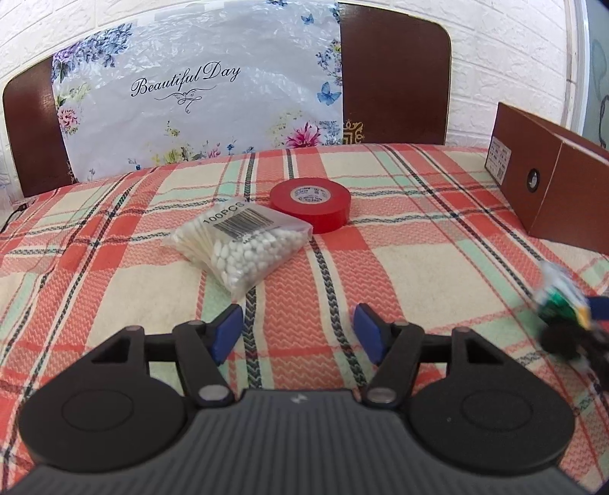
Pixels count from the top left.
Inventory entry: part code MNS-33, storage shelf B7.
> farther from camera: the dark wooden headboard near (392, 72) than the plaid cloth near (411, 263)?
yes
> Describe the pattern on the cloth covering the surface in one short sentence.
The cloth has a plaid pattern of red, cream, pale green and dark lines.
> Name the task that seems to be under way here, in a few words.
Handling small items on a covered surface.
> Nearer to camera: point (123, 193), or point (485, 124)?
point (123, 193)
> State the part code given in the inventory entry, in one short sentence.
The part code is MNS-33.
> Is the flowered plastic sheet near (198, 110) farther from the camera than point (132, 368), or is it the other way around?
flowered plastic sheet near (198, 110)
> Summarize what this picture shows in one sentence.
A gripper with blue-tipped fingers faces a cloth-covered surface holding a bag of cotton swabs, a red roll of tape and a brown box, with a flowered plastic sheet behind them.
